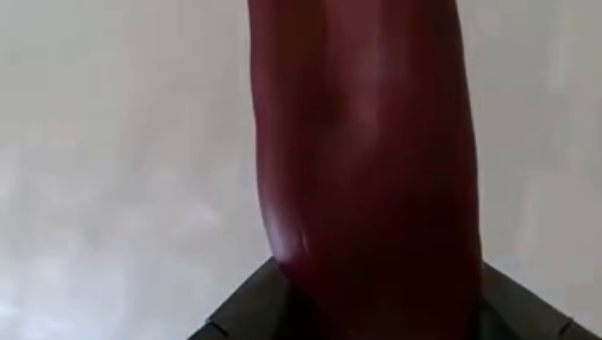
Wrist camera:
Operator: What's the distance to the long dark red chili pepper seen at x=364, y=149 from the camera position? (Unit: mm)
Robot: 79 mm.
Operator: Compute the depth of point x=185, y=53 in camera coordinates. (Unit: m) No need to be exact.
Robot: 0.22 m.
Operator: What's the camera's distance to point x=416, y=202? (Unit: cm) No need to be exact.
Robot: 8 cm.
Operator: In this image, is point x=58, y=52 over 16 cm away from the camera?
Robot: Yes.
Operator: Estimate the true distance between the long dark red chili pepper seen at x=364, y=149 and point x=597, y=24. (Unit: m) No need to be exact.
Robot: 0.15 m.
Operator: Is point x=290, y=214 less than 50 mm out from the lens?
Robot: No.
